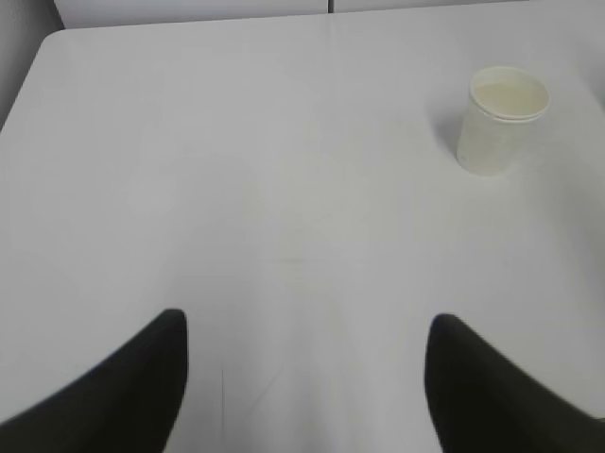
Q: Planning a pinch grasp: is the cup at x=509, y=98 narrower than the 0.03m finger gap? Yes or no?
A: no
